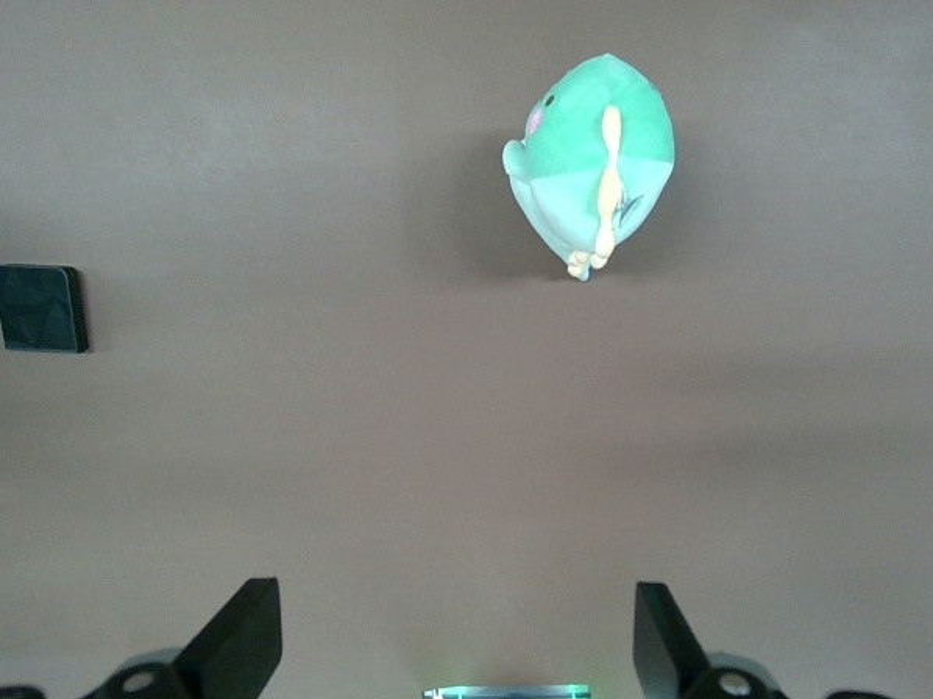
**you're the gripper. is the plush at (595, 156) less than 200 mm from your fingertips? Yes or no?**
no

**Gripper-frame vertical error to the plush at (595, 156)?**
174 mm up

